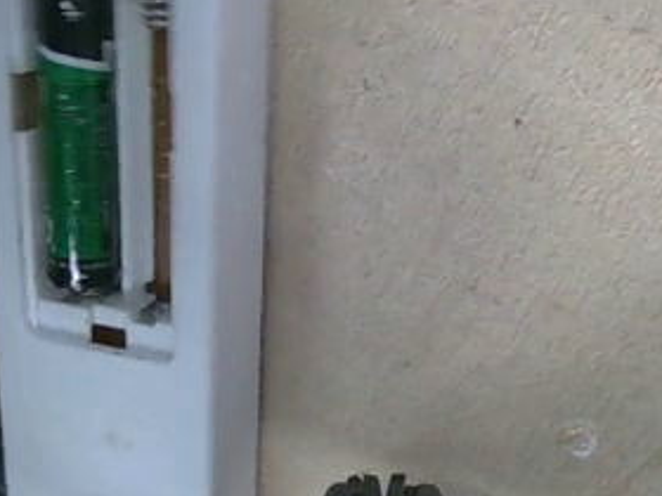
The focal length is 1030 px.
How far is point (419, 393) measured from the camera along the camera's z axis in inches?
6.18

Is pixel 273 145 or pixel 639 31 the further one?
pixel 273 145

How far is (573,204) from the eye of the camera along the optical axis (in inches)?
5.54

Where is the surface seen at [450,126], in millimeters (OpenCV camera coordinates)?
(17, -17, 143)

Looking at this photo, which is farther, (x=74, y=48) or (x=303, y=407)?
(x=303, y=407)

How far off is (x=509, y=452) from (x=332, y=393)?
0.096 ft

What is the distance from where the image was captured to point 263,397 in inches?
6.55

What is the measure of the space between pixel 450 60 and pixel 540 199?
0.90 inches

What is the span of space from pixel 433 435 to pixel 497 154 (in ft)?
0.150

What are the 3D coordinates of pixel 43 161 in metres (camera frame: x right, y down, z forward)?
(-0.040, -0.012, 0.148)

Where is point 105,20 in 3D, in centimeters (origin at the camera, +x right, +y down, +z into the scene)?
(-2.9, -3.0, 13.9)

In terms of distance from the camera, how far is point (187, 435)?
14.8cm

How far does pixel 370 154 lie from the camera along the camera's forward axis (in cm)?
14.8

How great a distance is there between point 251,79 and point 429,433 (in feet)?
0.197

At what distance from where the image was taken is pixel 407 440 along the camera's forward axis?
0.525 ft

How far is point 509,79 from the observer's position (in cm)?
13.9

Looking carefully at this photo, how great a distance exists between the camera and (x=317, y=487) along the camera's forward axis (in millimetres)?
168

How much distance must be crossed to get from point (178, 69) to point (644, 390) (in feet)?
0.258

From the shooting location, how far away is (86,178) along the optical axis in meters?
0.145
